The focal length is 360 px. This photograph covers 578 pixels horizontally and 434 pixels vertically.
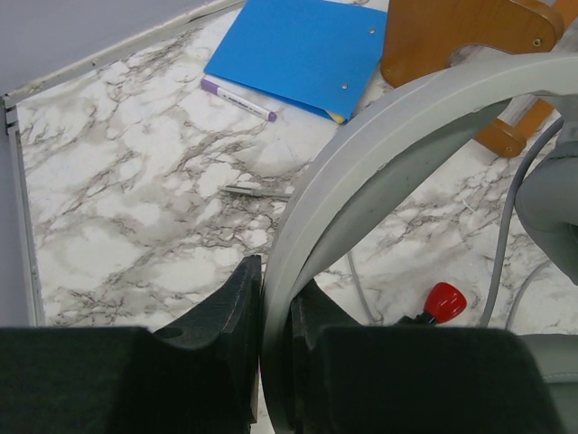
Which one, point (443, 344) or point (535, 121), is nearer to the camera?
point (443, 344)

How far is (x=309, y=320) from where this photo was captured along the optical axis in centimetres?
8.1

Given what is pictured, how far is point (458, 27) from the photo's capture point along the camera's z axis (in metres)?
0.315

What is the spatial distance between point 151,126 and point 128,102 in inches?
2.31

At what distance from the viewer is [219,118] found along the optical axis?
0.481 meters

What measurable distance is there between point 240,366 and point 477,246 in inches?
14.84

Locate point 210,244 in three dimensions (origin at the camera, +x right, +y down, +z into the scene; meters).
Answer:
(-0.100, 0.029, 0.437)

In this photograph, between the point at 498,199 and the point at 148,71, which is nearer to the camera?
the point at 498,199

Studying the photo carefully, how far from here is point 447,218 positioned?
1.321 feet

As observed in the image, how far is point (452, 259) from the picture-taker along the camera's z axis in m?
0.391

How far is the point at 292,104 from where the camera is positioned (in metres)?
0.469

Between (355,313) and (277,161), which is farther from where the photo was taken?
(277,161)

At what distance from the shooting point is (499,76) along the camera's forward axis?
0.292 feet

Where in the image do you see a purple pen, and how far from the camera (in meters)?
(237,98), 0.473 meters

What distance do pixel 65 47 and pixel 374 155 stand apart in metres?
0.627

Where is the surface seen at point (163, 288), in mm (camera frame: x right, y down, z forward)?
(-156, 82, 431)

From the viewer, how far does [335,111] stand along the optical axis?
0.435m
